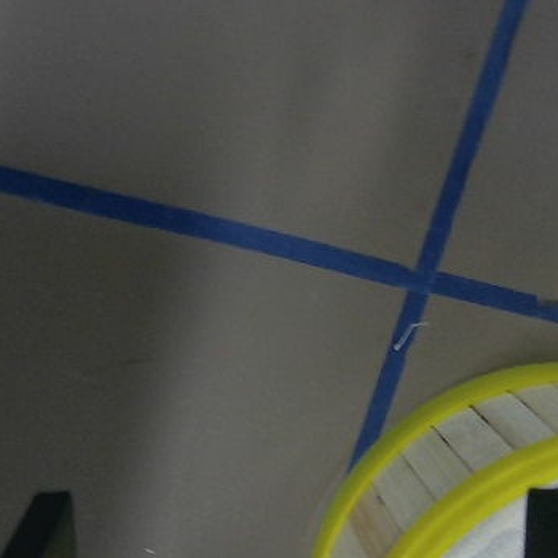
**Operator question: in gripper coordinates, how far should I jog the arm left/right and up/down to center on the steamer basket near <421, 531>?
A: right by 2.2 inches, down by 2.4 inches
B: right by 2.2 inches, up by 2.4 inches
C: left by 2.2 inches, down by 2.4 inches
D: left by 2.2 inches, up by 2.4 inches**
A

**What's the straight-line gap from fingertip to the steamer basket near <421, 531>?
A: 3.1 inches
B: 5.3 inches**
B

